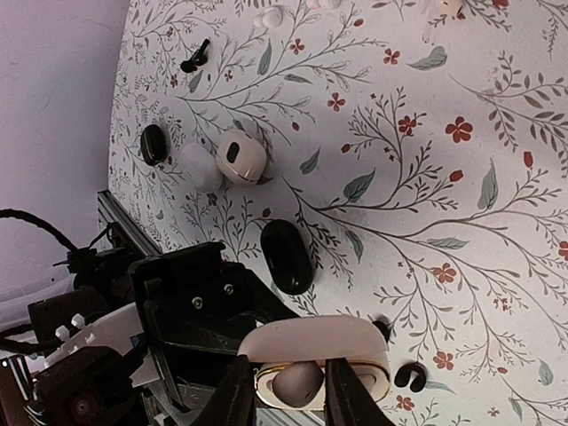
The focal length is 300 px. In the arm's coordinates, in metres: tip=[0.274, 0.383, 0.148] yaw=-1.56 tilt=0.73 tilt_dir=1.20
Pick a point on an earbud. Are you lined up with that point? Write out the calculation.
Earbud: at (296, 383)
Going straight down, the gripper lands at: (415, 253)
Offset right in the image: about 0.006 m, after correcting for the viewing angle (in raw pixels, the point is left of the landing spot)
Offset up in the image: about -0.003 m
Image right, in the arm's axes = (cos(yaw), sin(yaw)) = (cos(-1.56), sin(-1.56)) = (0.011, -1.000)
Image up, in the arm's axes = (-sin(yaw), cos(yaw)) = (1.000, 0.011)
Move = offset right * image right + offset up * image up = 0.006 * (0.011, -1.000) + (-0.003) * (1.000, 0.011) = (-0.003, -0.006) m
Target = tip + move = (0.274, 0.383) + (-0.003, -0.006) = (0.271, 0.377) m
Length of the move = sqrt((-0.003)^2 + (-0.006)^2) = 0.007 m
Lined up (within 0.02 m)? 0.007 < 0.02, so yes
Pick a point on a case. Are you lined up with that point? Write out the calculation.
Case: at (310, 342)
Going straight down, the gripper lands at: (415, 253)
Offset right in the image: about 0.003 m
Offset up in the image: about 0.008 m, after correcting for the viewing angle (in raw pixels, the point is below the landing spot)
Image right, in the arm's axes = (cos(yaw), sin(yaw)) = (cos(-1.56), sin(-1.56)) = (0.011, -1.000)
Image up, in the arm's axes = (-sin(yaw), cos(yaw)) = (1.000, 0.011)
Move = offset right * image right + offset up * image up = 0.003 * (0.011, -1.000) + 0.008 * (1.000, 0.011) = (0.008, -0.003) m
Target = tip + move = (0.274, 0.383) + (0.008, -0.003) = (0.282, 0.380) m
Length of the move = sqrt(0.008^2 + (-0.003)^2) = 0.009 m
Lined up (within 0.02 m)? 0.009 < 0.02, so yes
